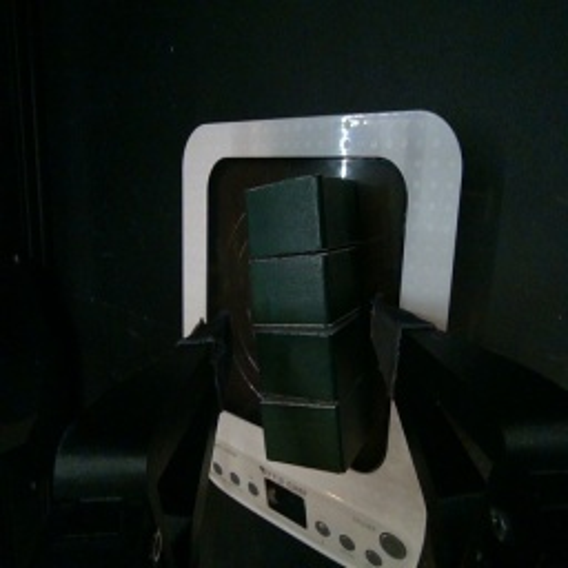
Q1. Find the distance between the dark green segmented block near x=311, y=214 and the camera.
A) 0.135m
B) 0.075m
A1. A)

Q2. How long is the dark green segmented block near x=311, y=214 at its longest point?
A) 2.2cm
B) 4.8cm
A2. B)

